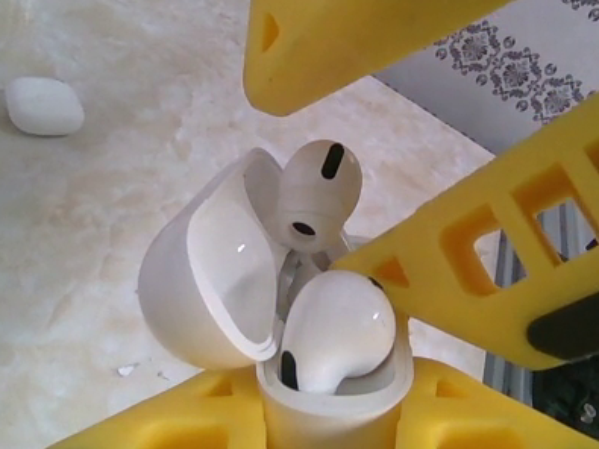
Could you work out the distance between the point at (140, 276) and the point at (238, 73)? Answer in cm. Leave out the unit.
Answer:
50.2
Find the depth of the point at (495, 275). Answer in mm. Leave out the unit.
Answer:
513
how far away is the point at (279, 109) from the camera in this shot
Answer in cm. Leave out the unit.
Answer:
11.6
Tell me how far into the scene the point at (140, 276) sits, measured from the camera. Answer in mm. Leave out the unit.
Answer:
79
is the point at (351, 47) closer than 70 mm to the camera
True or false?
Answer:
false
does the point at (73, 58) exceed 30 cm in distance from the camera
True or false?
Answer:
true
